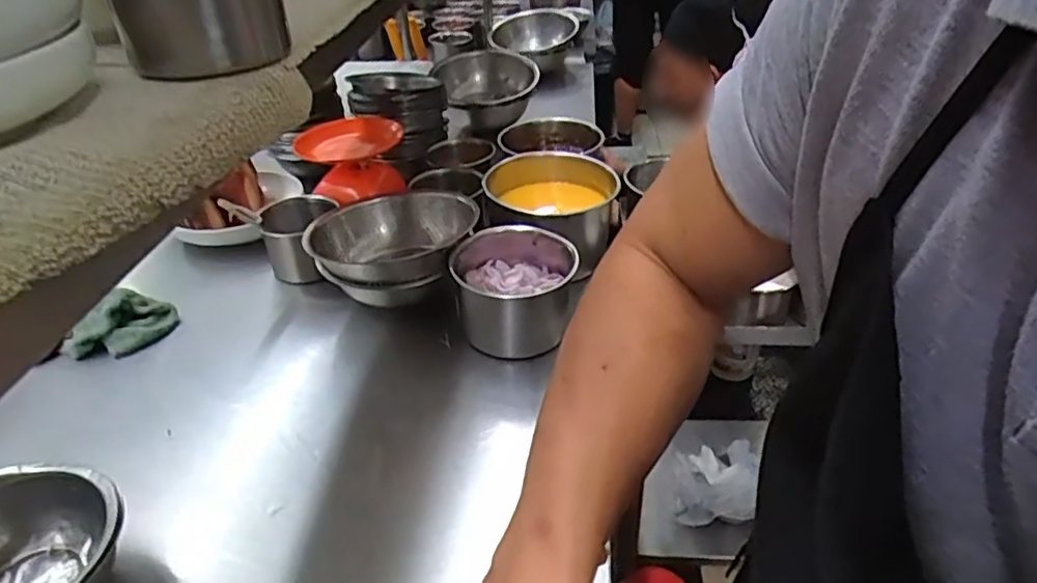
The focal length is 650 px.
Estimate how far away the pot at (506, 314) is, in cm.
83.2
